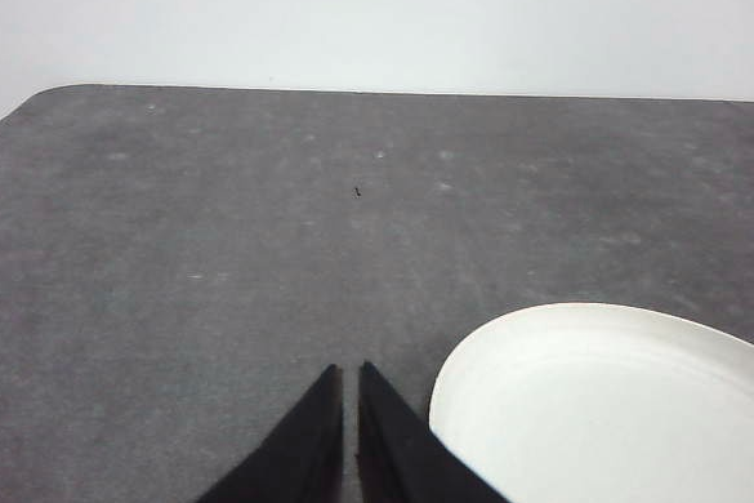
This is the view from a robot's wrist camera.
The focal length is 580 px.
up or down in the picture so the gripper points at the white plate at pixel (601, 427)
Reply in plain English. Going by the hand-eye camera, the hand must shift toward the white plate at pixel (601, 427) down.
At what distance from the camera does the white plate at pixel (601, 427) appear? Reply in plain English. The white plate at pixel (601, 427) sits 282 mm from the camera.
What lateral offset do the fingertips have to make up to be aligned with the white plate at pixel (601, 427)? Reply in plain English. The left-right offset of the white plate at pixel (601, 427) with respect to the end effector is 119 mm right.
